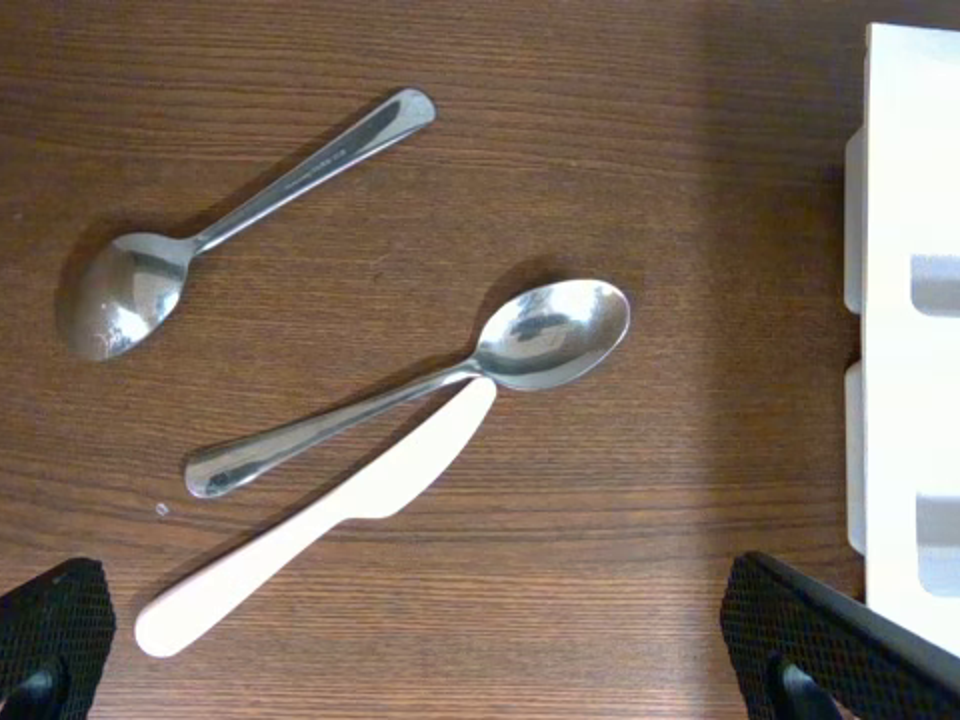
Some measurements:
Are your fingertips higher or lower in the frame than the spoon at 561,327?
lower
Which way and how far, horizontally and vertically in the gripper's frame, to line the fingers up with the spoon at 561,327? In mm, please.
right: 59 mm / down: 37 mm
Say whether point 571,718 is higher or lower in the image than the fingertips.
lower
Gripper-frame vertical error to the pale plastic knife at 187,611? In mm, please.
down: 135 mm
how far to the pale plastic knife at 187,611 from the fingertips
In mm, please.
approx. 205 mm
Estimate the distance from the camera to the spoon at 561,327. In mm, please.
approx. 278 mm
